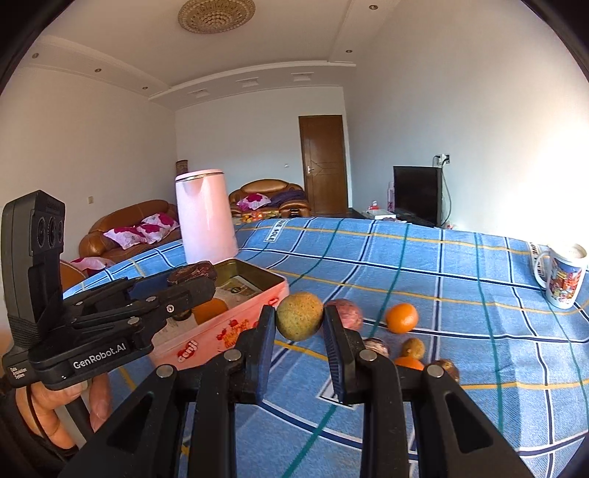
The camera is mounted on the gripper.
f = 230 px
[request] Can you tell me whether the orange located at (401,317) or the kiwi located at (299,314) is smaller in real life?
[reply] The kiwi.
[request] What horizontal direction, left or right, takes the kiwi to the blue checked cloth located at (469,278) in this picture?
[reply] Right.
[request] To get to the orange located at (401,317) in this view, which way must the kiwi slide, left or right?
[reply] Right.
[request] With respect to the camera, is the kiwi moved farther or closer when it's brought to the blue checked cloth located at (469,278)?
[reply] Farther.
[request] Moving the orange located at (401,317) so it sits at the kiwi: farther from the camera, or closer to the camera?
[reply] Closer.
